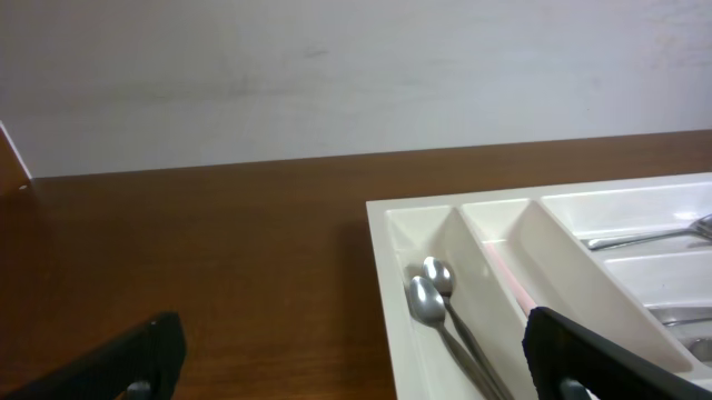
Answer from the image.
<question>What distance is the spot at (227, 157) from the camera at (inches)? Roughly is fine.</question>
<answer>It's about 24 in away.</answer>
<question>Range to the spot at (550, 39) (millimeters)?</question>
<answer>547 mm, roughly.</answer>
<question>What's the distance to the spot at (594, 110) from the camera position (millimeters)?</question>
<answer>It's about 604 mm away.</answer>
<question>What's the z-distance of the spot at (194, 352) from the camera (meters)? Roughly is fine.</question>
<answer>Maybe 0.29 m.</answer>
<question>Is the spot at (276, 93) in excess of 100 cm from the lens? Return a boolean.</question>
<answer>false</answer>
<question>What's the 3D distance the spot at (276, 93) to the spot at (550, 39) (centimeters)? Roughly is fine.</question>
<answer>Straight line: 43 cm.</answer>
